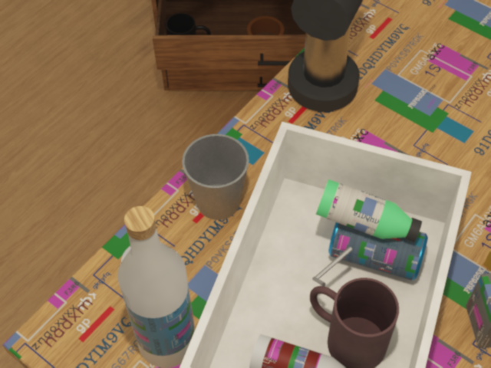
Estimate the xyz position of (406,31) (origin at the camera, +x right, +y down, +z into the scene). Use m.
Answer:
(0.274, -0.260, 1.362)

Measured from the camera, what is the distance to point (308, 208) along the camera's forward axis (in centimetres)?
115.9

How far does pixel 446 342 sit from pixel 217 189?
14.13 inches

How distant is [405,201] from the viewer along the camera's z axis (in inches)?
44.61

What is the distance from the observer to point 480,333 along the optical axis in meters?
1.022

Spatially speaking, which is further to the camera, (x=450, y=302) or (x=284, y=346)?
(x=450, y=302)

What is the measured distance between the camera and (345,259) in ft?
3.545

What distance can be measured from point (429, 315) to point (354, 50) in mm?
551

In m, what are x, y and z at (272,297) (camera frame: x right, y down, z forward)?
(0.037, 0.153, 1.080)

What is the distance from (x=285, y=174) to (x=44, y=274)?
1000mm

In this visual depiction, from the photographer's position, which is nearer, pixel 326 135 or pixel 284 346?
pixel 284 346

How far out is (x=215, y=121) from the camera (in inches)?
88.34

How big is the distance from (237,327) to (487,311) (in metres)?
0.317

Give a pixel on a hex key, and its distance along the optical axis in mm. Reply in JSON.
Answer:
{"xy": [331, 265], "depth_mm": 1013}

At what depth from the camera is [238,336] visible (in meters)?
1.049

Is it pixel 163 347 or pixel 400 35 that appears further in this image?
pixel 400 35

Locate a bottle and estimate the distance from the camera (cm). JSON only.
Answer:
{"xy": [367, 212], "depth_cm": 101.8}

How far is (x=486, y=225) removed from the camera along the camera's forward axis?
114.3cm

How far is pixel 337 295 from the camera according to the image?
0.958m
